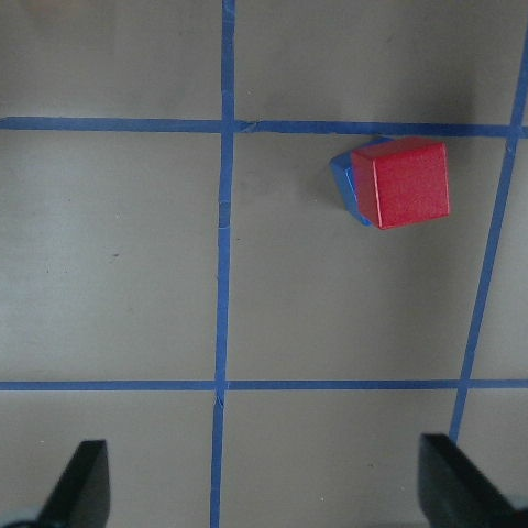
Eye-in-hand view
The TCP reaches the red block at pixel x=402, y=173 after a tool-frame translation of 10.4 cm right, 9.7 cm up and 18.2 cm forward.
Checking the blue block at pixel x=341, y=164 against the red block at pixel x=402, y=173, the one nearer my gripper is the red block.
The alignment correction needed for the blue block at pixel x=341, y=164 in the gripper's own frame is 8.0 cm right and 10.8 cm up.
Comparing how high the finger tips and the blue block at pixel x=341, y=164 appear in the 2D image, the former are lower.
